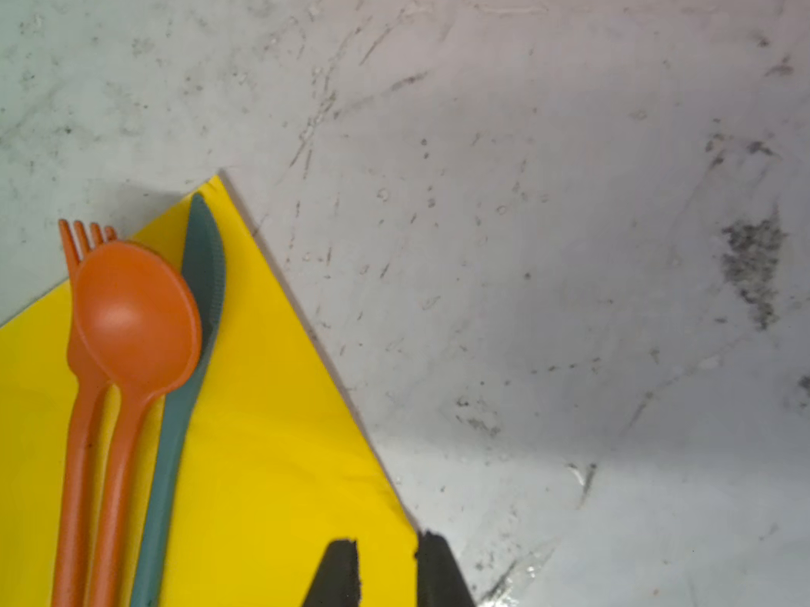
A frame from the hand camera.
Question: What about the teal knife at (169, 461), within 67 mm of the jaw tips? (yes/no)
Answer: No.

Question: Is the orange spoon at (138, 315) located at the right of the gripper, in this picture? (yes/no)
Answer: No.

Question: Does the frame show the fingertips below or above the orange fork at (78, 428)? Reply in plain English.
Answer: The fingertips appear below the orange fork at (78, 428) in the frame.

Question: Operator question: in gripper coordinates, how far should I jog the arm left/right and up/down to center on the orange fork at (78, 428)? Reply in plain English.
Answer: Aligning the claw with the orange fork at (78, 428) in the end effector's frame takes 9.2 cm left and 2.7 cm down.

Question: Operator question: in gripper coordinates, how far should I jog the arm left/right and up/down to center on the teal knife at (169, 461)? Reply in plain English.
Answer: To center the teal knife at (169, 461) on the tool axis, the gripper moves 6.3 cm left and 3.4 cm down.

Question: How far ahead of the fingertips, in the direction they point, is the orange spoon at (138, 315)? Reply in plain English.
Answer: Moving straight along its axis, the tool tip reaches the level of the orange spoon at (138, 315) after 6.8 cm.

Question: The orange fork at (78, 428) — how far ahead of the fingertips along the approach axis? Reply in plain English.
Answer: The forward offset of the orange fork at (78, 428) from the gripper's fingertips along the gripper's pointing direction is 6.4 cm.

